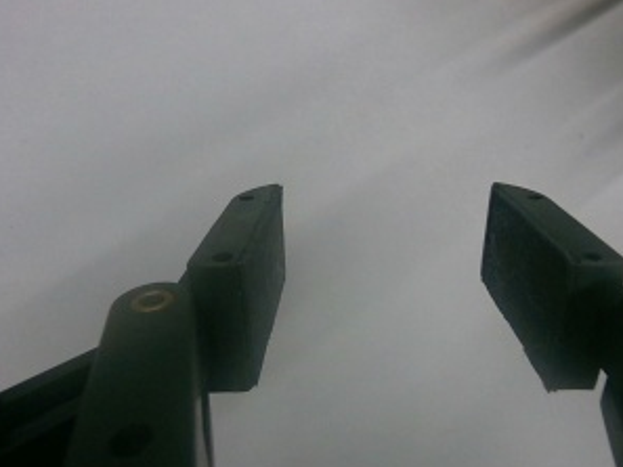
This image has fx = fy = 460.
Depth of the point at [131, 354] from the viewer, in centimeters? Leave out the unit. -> 6.7
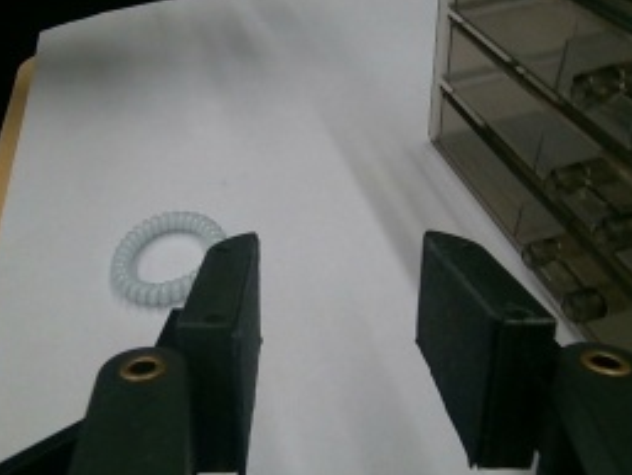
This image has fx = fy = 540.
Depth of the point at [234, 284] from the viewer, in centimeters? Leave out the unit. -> 8.3
